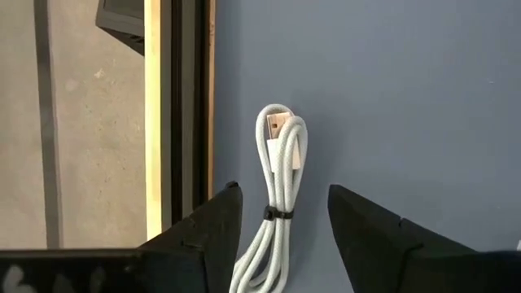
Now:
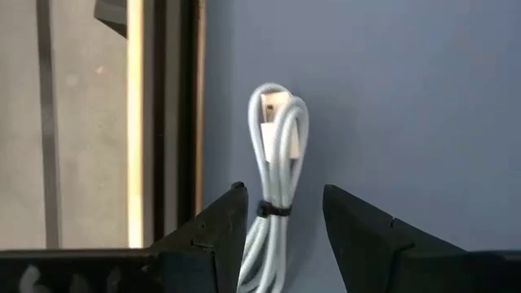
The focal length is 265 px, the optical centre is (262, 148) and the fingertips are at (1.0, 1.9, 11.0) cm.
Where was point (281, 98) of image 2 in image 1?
[284, 117]
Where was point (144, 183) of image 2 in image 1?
[165, 190]
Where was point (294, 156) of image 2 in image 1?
[295, 167]
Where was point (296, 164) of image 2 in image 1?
[297, 174]
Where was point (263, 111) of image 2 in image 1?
[268, 129]
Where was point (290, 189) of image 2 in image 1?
[292, 195]
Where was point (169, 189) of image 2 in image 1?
[186, 192]
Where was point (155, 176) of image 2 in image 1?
[174, 182]
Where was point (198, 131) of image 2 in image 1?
[210, 138]
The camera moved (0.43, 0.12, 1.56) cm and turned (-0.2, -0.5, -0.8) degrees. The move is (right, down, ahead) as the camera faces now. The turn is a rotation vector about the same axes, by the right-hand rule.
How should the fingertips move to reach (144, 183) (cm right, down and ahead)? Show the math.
In image 1: (165, 190)
Lens distortion: small
Corrected for the turn = (165, 190) rotated by (0.2, 0.5, 0.8) degrees = (167, 188)
Shift in x = 167 - 144 = 23 px
Pixels from centre = 167 - 262 = -95 px
Depth = (focal length * move right - pixels from centre * move ahead) / shift = (265 * 0.43 - (-95) * 1.56) / 23 = (113.95 - (-148.2)) / 23 = 262.15 / 23 = 11.4 cm
Right of the camera = (x - centre x) * depth / focal length = (144 - 262) * 11.4 / 265 = -5.1 cm
Down from the camera = (y - centre y) * depth / focal length = (183 - 148) * 11.4 / 265 = 1.5 cm
Offset = (right, down, depth) - fingertips = (-5.1, 1.5, 11.4) - (1.0, 1.9, 11.0) = (-6.1, -0.4, 0.4) cm
Would the fingertips close on that exact spot? no
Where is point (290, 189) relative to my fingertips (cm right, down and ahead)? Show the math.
In image 1: (292, 195)
Lens distortion: small
Corrected for the turn = (292, 195) rotated by (0.2, 0.5, 0.8) degrees = (294, 195)
Shift in y = 195 - 189 = 6 px, too small to triangulate
Depth by eye: about 10.2 cm
Right of the camera = (x - centre x) * depth / focal length = (290 - 262) * 10.2 / 265 = 1.1 cm
Down from the camera = (y - centre y) * depth / focal length = (189 - 148) * 10.2 / 265 = 1.6 cm
Offset = (right, down, depth) - fingertips = (1.1, 1.6, 10.2) - (1.0, 1.9, 11.0) = (0.1, -0.3, -0.8) cm
Would the fingertips close on that exact spot? yes
